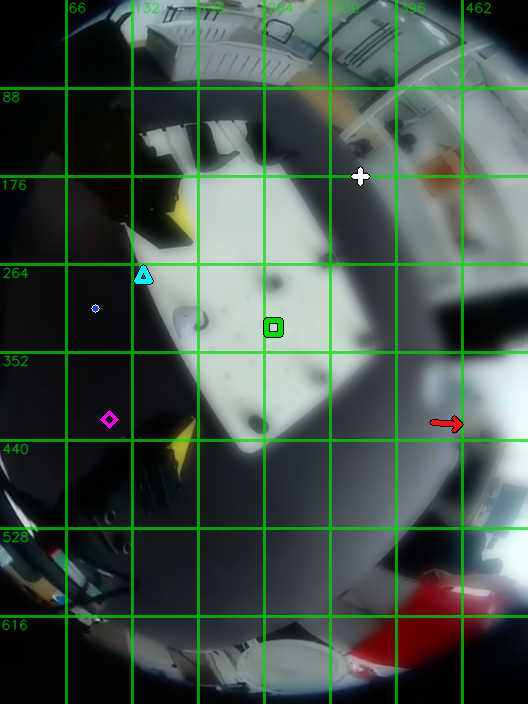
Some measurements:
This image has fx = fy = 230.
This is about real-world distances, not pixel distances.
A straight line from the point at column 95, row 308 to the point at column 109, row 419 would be 3 in long.
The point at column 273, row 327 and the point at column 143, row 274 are 4 in apart.
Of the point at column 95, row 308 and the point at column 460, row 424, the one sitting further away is the point at column 460, row 424.
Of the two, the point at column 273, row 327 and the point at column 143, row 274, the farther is the point at column 273, row 327.
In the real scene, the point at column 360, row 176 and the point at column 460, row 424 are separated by 93 in, point to point.
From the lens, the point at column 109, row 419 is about 5 in away.
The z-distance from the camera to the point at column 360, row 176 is 10 in.
